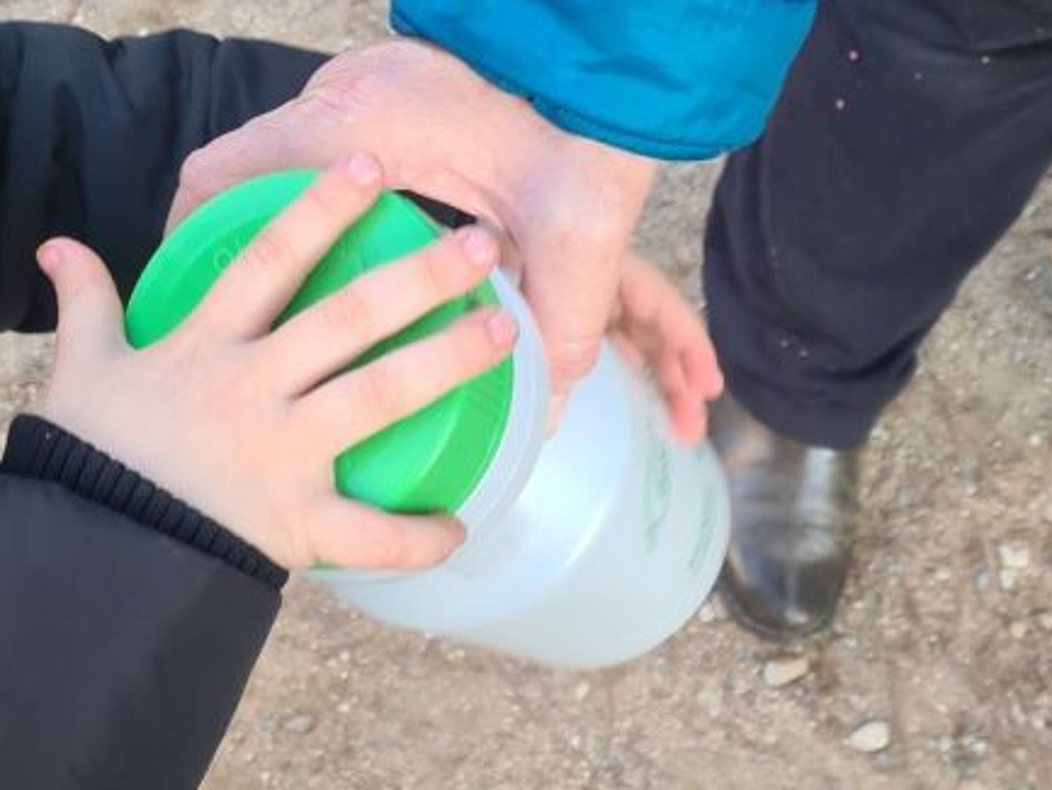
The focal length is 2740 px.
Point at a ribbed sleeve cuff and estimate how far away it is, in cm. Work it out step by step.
Position in the image: (122, 494)
Edges: (8, 433), (285, 577)
Size in the image = sqrt((285 - 8)^2 + (577 - 433)^2) = 312 px
Physical size: about 7.9 cm
Depth = focal length * physical size / size in the image = 2740 * 7.9 / 312 = 69.4 cm
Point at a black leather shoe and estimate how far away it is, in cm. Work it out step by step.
Position in the image: (783, 526)
Edges: (768, 426), (800, 638)
Size in the image = sqrt((800 - 768)^2 + (638 - 426)^2) = 214 px
Physical size: about 9.2 cm
Depth = focal length * physical size / size in the image = 2740 * 9.2 / 214 = 117.8 cm
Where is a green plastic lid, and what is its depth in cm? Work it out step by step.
Position in the image: (377, 239)
Edges: (198, 210), (484, 463)
Size in the image = sqrt((484 - 198)^2 + (463 - 210)^2) = 382 px
Physical size: about 9.9 cm
Depth = focal length * physical size / size in the image = 2740 * 9.9 / 382 = 71.0 cm
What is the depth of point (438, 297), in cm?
69.1
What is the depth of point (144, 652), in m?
0.71
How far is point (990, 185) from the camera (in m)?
1.01
